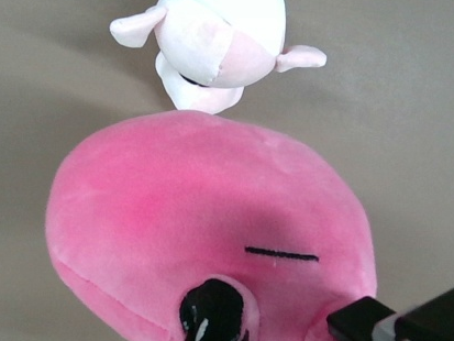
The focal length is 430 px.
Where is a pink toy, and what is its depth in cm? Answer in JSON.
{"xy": [172, 200], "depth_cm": 17.7}
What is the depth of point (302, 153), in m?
0.202
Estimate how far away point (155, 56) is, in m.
0.452
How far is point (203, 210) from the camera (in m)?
0.174
